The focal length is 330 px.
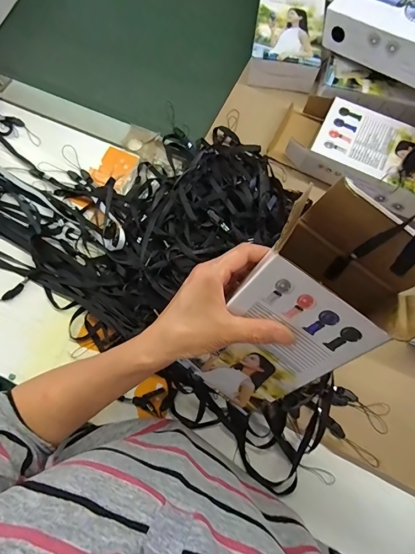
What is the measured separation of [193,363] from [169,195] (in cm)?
20.9

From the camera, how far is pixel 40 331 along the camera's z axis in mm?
430

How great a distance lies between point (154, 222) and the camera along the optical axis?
0.42 metres

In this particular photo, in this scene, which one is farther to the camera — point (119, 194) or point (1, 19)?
point (1, 19)

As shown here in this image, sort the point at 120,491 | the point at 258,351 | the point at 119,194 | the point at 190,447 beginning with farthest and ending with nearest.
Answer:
the point at 119,194
the point at 190,447
the point at 258,351
the point at 120,491

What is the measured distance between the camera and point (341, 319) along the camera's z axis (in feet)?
0.77

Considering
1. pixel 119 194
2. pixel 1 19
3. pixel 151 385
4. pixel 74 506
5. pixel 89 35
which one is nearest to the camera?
pixel 74 506

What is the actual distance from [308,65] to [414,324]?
39.4 cm

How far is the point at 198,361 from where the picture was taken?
1.110 ft

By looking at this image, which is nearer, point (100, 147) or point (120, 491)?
point (120, 491)

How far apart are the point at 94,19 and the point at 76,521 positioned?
756 millimetres

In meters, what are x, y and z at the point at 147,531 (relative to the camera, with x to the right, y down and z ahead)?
(-0.038, 0.160, 0.216)

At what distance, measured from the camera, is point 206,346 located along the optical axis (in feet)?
0.88

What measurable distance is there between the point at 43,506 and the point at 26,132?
0.49 m

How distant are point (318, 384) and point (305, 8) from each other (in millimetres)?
522

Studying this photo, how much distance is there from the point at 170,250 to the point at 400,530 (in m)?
0.43

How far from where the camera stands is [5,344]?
1.395ft

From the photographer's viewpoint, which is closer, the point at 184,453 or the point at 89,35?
the point at 184,453

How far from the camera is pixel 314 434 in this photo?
0.39 meters

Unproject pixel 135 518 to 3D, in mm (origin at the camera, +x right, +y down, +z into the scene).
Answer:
(-47, 158, 223)

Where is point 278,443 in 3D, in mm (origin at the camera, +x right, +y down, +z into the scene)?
(83, 193, 395)

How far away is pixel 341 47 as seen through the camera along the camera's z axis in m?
0.43

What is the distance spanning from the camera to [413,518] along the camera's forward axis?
16.05 inches
